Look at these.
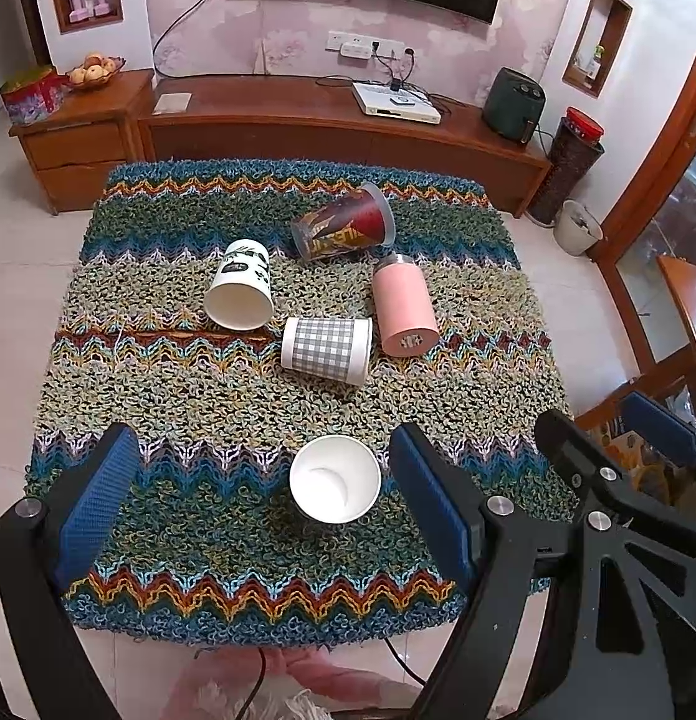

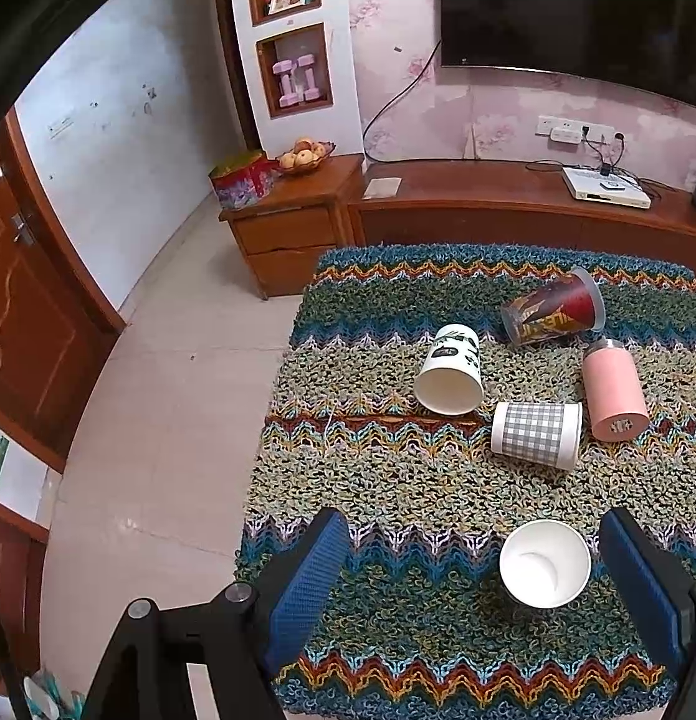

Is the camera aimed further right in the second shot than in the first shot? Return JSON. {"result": "no"}
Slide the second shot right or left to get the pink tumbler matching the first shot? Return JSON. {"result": "left"}
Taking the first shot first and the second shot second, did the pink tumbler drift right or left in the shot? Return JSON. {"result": "right"}
